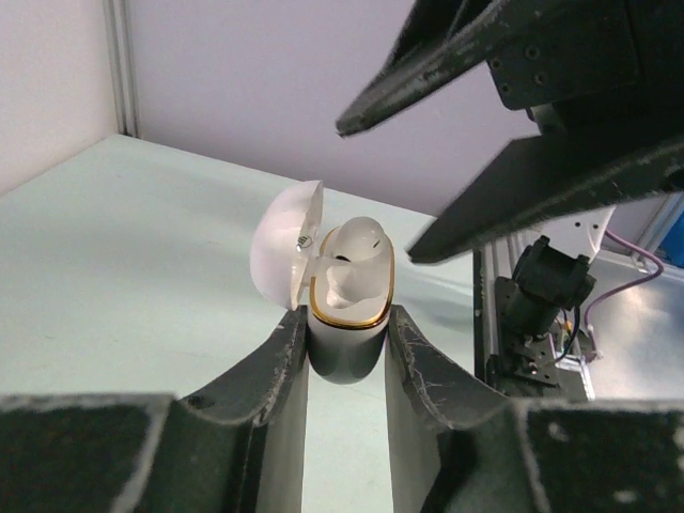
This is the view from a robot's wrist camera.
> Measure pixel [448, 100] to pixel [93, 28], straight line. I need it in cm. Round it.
~62 cm
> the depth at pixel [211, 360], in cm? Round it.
~51 cm
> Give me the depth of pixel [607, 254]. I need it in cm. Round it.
~83 cm
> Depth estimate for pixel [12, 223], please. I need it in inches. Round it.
~25 in
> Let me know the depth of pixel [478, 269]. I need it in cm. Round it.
~74 cm
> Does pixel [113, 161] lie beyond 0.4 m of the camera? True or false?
true
